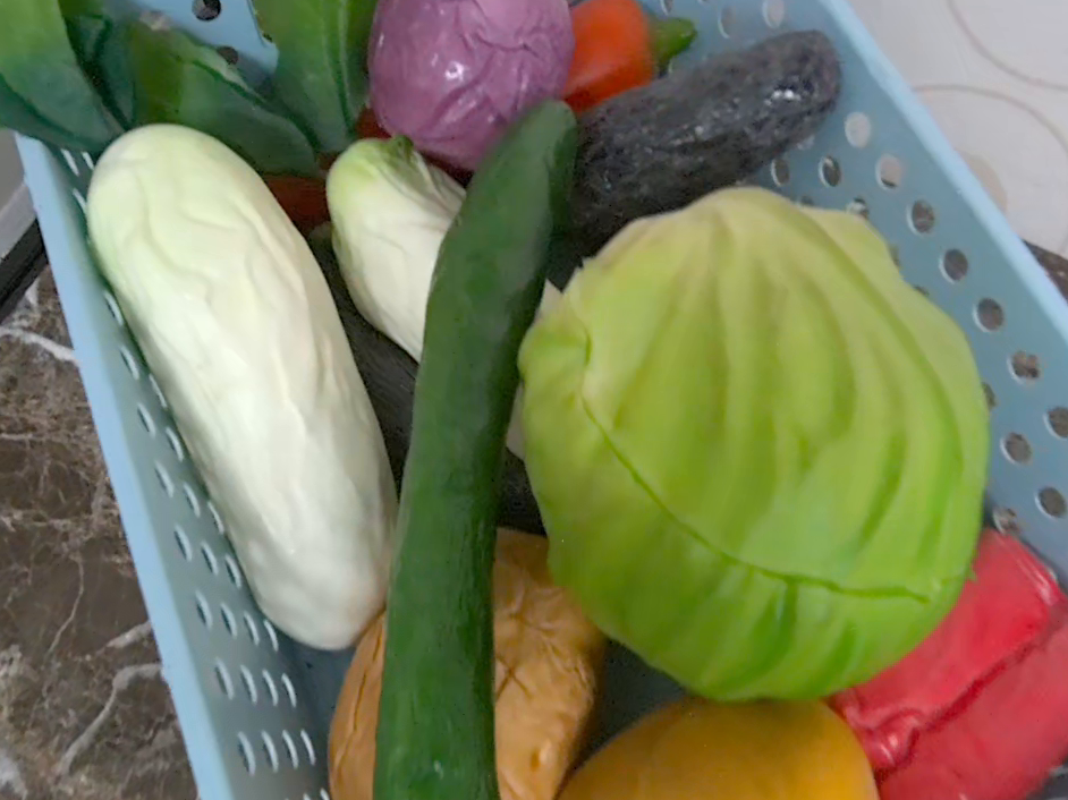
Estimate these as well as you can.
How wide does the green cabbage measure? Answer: approximately 3.2 in
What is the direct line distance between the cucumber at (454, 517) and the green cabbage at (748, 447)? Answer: approximately 2.6 in
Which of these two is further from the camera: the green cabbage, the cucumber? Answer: the cucumber
